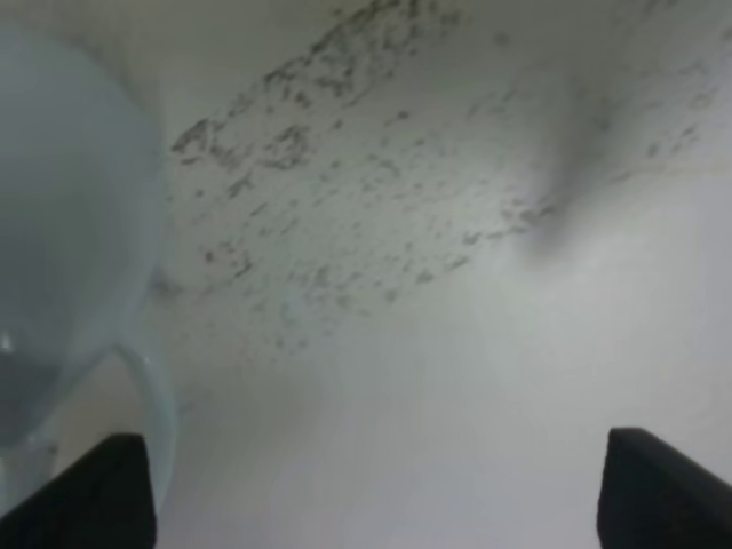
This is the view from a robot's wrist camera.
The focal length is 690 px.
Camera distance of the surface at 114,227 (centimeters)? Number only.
16.4
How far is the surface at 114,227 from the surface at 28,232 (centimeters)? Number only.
2.0
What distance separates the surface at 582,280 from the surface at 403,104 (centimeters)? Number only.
5.8
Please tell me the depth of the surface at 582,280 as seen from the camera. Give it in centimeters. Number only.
16.0
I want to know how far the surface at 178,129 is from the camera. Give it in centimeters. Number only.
15.2
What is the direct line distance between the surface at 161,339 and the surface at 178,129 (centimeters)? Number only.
5.8
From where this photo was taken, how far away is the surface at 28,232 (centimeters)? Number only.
16.3
